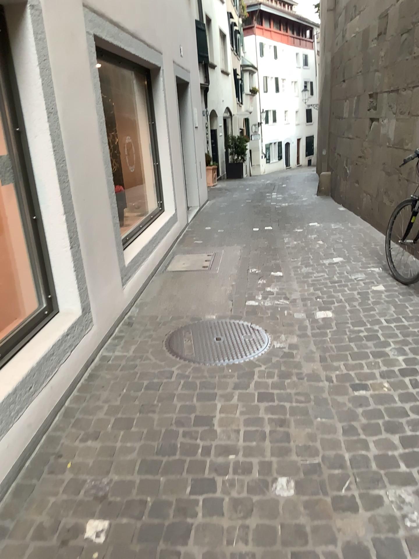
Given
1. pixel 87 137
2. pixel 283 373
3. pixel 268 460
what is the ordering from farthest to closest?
pixel 87 137 > pixel 283 373 > pixel 268 460

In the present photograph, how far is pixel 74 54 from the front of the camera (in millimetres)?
2869

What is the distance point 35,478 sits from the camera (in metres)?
2.04

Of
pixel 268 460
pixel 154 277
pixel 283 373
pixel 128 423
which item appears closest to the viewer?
pixel 268 460

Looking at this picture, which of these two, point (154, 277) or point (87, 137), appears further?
point (154, 277)

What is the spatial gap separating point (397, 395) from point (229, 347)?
1101mm

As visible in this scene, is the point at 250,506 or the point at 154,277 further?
the point at 154,277

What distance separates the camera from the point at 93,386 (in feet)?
8.91

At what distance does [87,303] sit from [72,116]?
45.9 inches

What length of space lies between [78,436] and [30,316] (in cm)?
81

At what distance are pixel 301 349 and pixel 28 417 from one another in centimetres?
168

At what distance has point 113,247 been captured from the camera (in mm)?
3445

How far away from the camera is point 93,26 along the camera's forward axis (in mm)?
3295

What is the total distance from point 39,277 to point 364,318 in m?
2.22

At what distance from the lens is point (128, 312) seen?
3.74m

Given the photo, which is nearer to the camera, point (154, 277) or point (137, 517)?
point (137, 517)

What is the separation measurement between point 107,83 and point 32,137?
208 centimetres

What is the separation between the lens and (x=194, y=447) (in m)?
2.17

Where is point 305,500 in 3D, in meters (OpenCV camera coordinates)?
(0.37, 0.87, 1.83)

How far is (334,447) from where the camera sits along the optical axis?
6.91 feet

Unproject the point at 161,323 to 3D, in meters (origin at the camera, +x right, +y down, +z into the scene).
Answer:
(-0.37, 0.34, 3.54)

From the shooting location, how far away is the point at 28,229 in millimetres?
2699

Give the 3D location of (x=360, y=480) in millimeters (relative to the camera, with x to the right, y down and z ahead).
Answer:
(612, 828, 1902)
